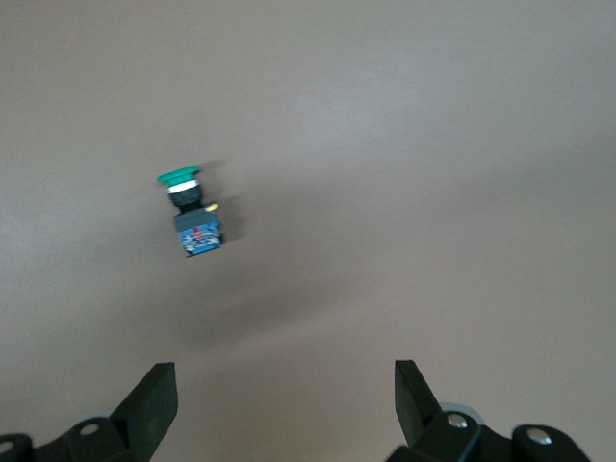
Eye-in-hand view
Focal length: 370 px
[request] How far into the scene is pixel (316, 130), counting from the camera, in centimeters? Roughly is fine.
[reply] 35 centimeters or so.
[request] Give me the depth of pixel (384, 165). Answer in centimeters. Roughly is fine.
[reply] Around 36 centimeters.
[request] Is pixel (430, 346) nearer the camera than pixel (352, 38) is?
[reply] No.
